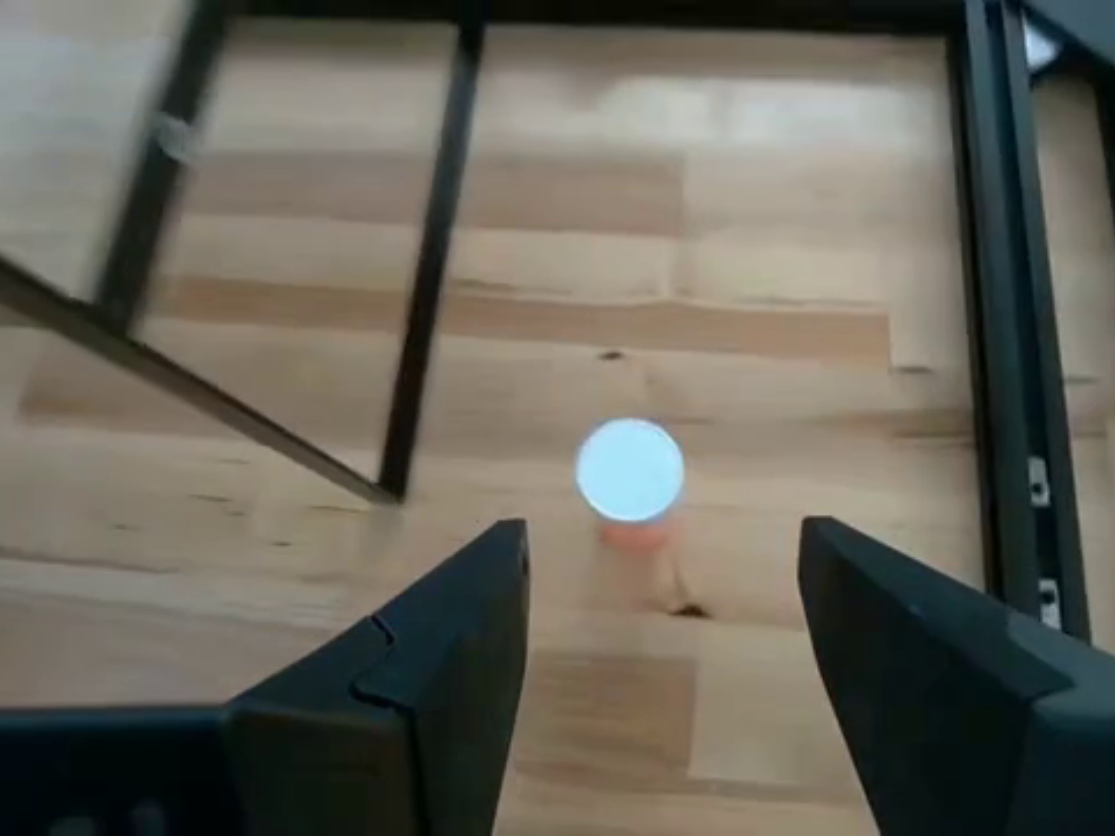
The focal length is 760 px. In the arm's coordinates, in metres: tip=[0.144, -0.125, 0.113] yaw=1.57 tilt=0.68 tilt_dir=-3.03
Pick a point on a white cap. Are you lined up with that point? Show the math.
White cap: at (628, 474)
Going straight down, the gripper lands at: (678, 612)
Error right in the image ≈ -0.012 m
Error up in the image ≈ 0.029 m
Image right, in the arm's axes = (cos(yaw), sin(yaw)) = (cos(1.57), sin(1.57)) = (0.001, 1.000)
Image up, in the arm's axes = (-sin(yaw), cos(yaw)) = (-1.000, 0.001)
Move = error right · image right + error up · image up = -0.012 · (0.001, 1.000) + 0.029 · (-1.000, 0.001) = (-0.029, -0.012) m
Goal = tip + move = (0.144, -0.125) + (-0.029, -0.012) = (0.115, -0.137) m
Distance to move = √((-0.029)² + (-0.012)²) = 0.031 m
Lined up (within 0.02 m)? 0.031 ≥ 0.02, so no
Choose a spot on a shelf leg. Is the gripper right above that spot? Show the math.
Shelf leg: at (428, 256)
Going straight down, the gripper lands at: (678, 612)
Error right in the image ≈ -0.090 m
Error up in the image ≈ 0.129 m
Image right, in the arm's axes = (cos(yaw), sin(yaw)) = (cos(1.57), sin(1.57)) = (0.001, 1.000)
Image up, in the arm's axes = (-sin(yaw), cos(yaw)) = (-1.000, 0.001)
Move = error right · image right + error up · image up = -0.090 · (0.001, 1.000) + 0.129 · (-1.000, 0.001) = (-0.129, -0.090) m
Goal = tip + move = (0.144, -0.125) + (-0.129, -0.090) = (0.015, -0.215) m
Distance to move = √((-0.129)² + (-0.090)²) = 0.157 m
Lined up (within 0.02 m)? 0.157 ≥ 0.02, so no
